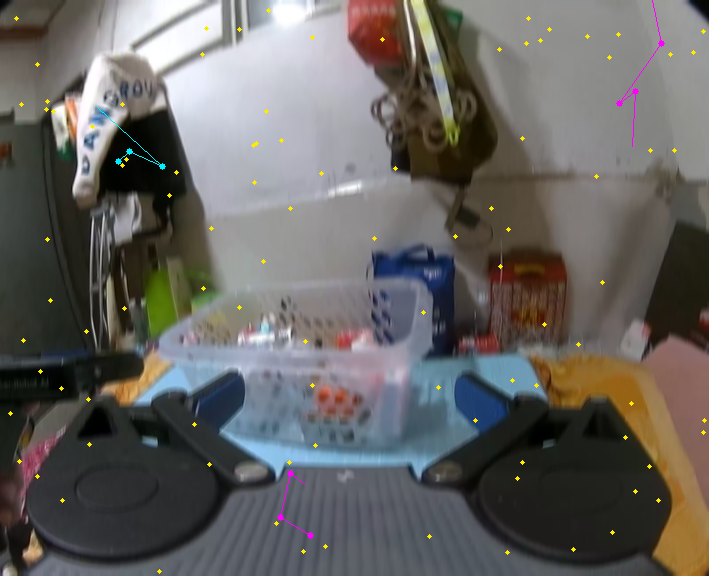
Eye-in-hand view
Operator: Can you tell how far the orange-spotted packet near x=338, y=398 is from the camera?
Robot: 274 mm
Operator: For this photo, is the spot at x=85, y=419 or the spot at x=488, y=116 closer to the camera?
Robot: the spot at x=85, y=419
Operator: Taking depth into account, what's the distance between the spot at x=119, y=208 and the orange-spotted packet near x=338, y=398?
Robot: 1595 mm
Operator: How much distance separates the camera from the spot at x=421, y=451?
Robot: 288 mm
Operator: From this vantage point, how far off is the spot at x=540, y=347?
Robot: 939 mm
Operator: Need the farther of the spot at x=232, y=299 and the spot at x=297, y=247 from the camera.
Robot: the spot at x=297, y=247
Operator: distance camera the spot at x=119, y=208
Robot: 1278 mm
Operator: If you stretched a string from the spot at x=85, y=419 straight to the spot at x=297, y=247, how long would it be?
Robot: 1084 mm
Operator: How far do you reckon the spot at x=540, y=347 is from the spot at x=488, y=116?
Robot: 719 mm
